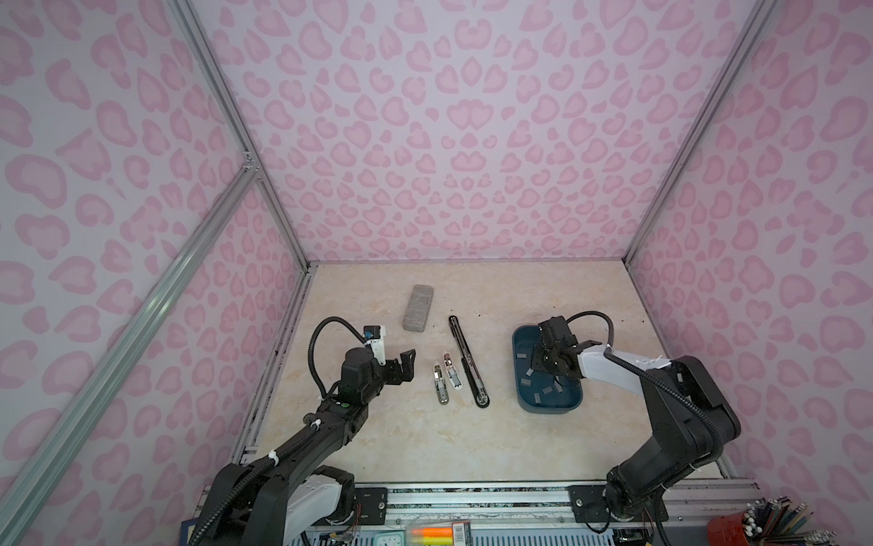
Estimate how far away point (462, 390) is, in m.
0.920
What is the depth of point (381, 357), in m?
0.774
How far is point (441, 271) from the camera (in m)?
1.211
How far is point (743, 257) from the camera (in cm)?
79.9
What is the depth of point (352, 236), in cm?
118.9
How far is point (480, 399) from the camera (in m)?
0.896
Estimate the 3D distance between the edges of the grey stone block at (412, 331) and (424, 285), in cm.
17.2
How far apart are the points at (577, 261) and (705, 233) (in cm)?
39.8
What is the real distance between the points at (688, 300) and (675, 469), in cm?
62.6
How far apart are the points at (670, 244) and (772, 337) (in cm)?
39.8
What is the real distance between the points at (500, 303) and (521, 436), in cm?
41.9
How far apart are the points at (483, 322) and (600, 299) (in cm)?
40.7
